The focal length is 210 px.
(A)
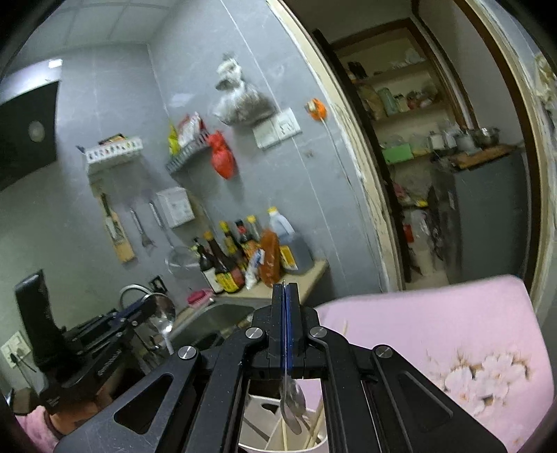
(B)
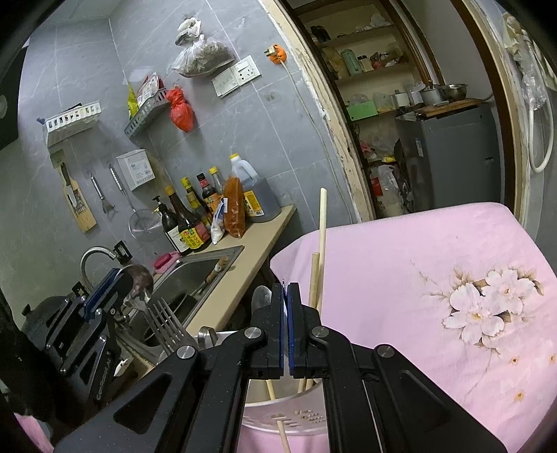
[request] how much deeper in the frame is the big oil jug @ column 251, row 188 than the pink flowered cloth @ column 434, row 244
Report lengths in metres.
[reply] 0.362
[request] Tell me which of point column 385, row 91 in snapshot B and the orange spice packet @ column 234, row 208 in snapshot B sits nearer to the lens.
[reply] orange spice packet @ column 234, row 208 in snapshot B
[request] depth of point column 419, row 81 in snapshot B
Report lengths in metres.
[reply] 1.135
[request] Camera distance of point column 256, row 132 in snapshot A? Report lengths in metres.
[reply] 0.699
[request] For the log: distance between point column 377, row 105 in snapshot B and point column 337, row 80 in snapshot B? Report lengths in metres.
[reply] 0.411
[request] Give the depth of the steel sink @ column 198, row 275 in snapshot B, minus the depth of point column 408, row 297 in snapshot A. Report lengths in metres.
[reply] 0.311
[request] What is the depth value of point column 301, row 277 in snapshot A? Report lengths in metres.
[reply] 0.740
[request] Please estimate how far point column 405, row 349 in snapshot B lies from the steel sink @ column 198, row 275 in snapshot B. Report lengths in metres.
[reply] 0.661
